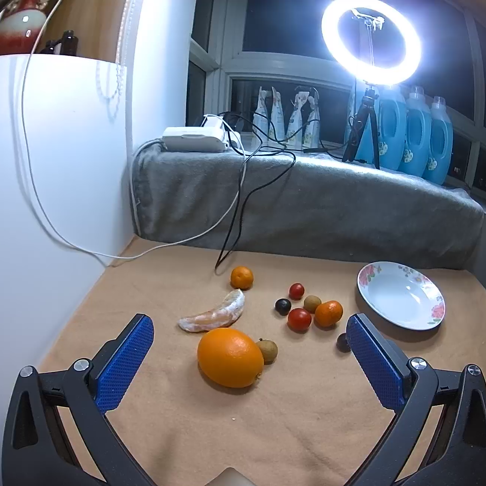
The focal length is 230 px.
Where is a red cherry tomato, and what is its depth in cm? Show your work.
Position in the image: (299, 319)
Endpoints: (287, 314), (310, 326)
Size in the image = √((310 − 287)² + (326 − 314)²) = 26 px
Actual size ≈ 3.4 cm
Depth = focal length × actual size / size in the image = 230 × 3.4 / 26 = 30.1 cm
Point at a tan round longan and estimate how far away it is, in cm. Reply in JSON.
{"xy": [312, 303], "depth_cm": 32.3}
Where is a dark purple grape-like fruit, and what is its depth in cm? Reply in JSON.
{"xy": [283, 306], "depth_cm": 32.0}
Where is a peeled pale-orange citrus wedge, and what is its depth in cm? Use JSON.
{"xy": [214, 314], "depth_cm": 28.9}
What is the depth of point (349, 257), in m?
0.448
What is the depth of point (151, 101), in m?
0.407
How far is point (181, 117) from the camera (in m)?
0.586
